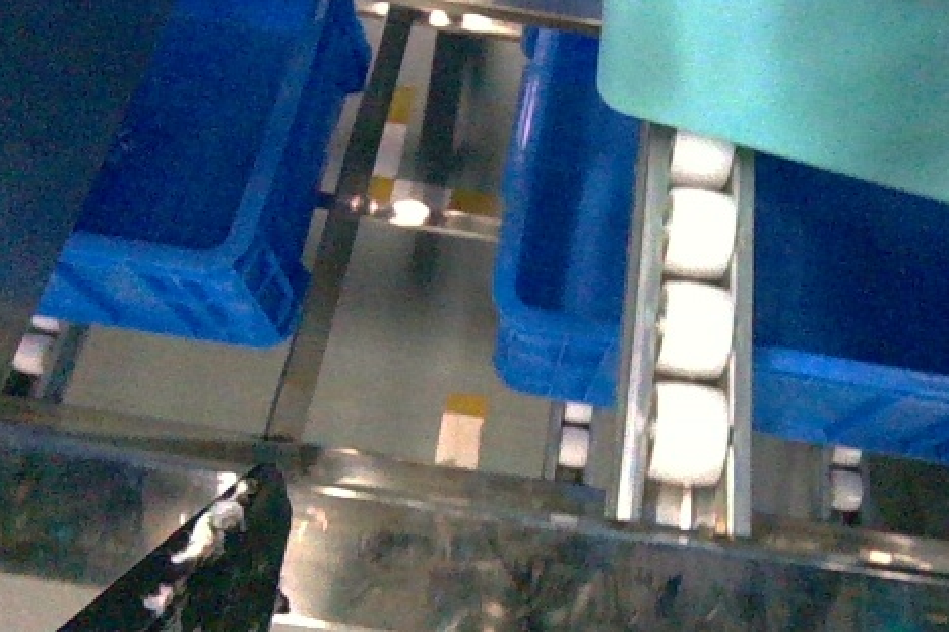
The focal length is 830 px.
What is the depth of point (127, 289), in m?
0.557
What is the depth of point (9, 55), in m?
0.244
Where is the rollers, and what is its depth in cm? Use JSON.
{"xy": [698, 328], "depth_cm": 26.5}
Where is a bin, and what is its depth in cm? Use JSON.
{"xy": [891, 25], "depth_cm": 21.6}
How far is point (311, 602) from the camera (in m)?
0.224
